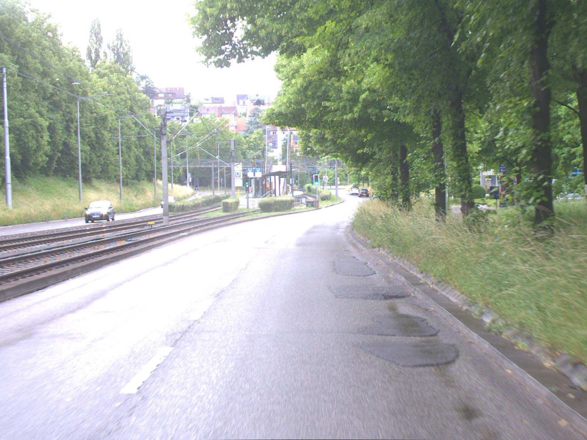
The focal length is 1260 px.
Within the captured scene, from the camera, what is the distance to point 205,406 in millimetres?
9304

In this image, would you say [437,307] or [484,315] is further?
[437,307]

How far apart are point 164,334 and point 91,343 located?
1072mm

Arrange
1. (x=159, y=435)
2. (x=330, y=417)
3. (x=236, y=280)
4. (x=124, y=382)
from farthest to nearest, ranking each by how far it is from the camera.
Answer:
(x=236, y=280) > (x=124, y=382) > (x=330, y=417) > (x=159, y=435)

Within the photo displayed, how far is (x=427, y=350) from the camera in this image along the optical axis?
12888 millimetres

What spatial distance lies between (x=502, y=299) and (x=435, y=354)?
2.70 m

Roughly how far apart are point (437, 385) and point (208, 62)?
14716mm

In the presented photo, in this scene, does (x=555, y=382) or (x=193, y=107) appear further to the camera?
(x=193, y=107)

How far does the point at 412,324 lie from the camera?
50.9 feet

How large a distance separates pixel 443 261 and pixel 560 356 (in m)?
10.8

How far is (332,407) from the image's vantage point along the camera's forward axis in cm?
931

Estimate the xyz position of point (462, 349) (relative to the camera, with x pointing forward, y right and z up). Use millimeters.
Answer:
(12815, 1726, -1320)

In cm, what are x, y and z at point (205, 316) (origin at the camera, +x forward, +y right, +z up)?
(1623, -113, -124)

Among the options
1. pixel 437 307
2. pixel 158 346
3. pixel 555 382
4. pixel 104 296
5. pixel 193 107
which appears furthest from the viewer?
pixel 193 107

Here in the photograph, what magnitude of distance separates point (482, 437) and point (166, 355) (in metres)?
4.58

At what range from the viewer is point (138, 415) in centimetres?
891

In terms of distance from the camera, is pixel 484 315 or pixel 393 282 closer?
pixel 484 315

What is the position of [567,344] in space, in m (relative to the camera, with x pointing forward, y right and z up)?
(10.66, 2.33, -1.05)

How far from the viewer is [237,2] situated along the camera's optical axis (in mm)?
23872

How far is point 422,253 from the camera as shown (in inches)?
1057

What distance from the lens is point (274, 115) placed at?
136 feet

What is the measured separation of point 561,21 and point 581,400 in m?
9.23

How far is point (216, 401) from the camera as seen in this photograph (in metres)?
9.64
